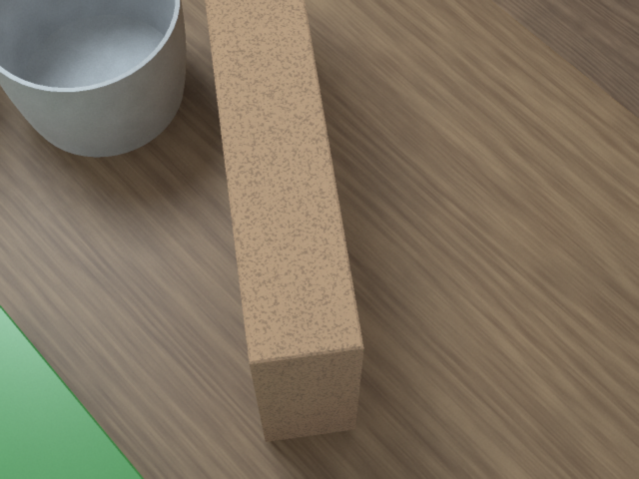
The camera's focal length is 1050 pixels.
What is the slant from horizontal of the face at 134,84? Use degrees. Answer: 89
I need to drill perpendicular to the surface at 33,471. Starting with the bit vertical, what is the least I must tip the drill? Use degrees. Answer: 0
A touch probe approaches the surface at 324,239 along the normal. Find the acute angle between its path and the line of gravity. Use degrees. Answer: 0
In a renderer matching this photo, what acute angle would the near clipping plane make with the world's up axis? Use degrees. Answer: 65
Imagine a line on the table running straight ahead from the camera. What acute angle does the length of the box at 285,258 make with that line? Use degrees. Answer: 8
